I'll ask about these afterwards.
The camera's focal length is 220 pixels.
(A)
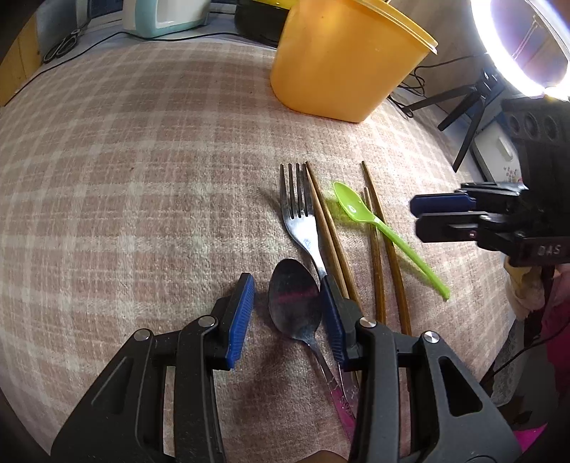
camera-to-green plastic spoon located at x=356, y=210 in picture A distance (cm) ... 16.4
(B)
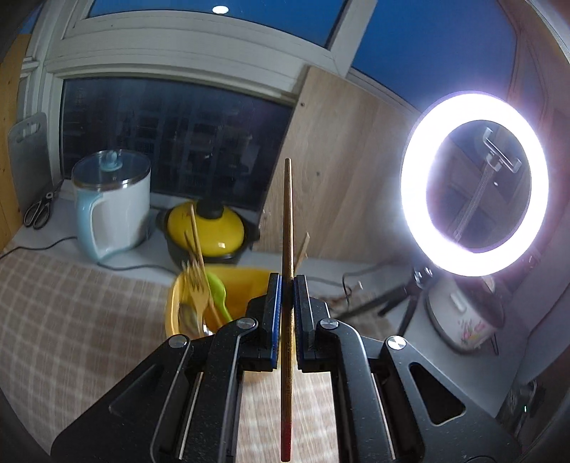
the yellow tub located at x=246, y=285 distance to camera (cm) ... 25.5
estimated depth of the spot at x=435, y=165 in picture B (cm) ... 22.5
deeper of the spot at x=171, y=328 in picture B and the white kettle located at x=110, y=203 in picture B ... white kettle located at x=110, y=203 in picture B
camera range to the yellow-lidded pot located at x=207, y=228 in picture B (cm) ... 34.6
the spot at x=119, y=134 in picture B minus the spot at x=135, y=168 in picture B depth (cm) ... 6.1
